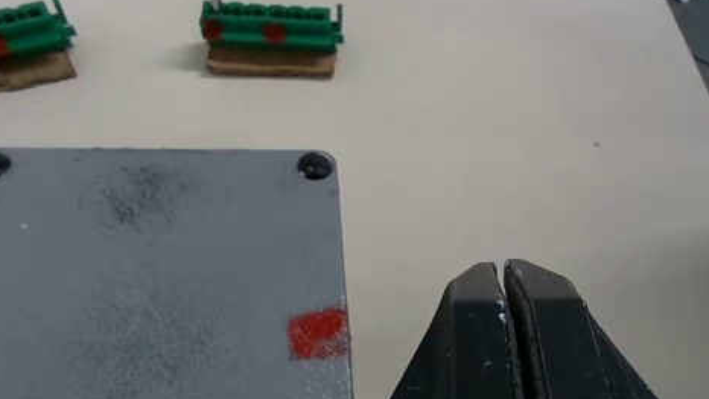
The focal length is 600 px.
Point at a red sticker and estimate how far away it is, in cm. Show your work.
Location: (320, 332)
Edge pixels: (288, 333), (347, 333)
Apparent span = 347 - 288 = 59 px
Physical span ≈ 1.1 cm
Distance = focal length × physical span / apparent span = 600 × 1.1 / 59 = 11.2 cm
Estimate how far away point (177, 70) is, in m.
0.21
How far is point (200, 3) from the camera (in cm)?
23.5
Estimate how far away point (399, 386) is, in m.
0.07
